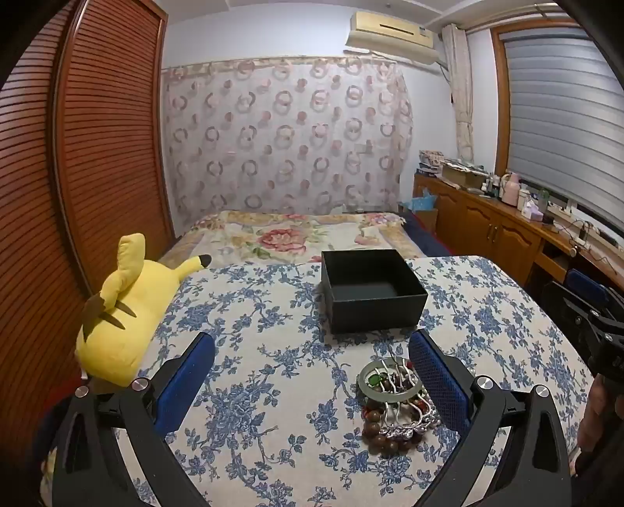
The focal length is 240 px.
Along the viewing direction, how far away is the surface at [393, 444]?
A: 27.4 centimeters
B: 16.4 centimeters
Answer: B
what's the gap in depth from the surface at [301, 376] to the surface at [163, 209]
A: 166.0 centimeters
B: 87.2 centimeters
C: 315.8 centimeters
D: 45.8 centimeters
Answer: B
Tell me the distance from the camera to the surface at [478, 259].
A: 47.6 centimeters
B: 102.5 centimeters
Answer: A
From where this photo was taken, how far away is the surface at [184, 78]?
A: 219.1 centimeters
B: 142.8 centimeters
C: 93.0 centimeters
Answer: B
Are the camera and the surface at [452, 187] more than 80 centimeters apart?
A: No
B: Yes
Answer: B
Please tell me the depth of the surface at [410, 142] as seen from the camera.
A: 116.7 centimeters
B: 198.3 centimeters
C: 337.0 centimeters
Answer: B
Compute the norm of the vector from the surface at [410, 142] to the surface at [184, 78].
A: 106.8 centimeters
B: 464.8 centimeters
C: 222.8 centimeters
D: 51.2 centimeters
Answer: C
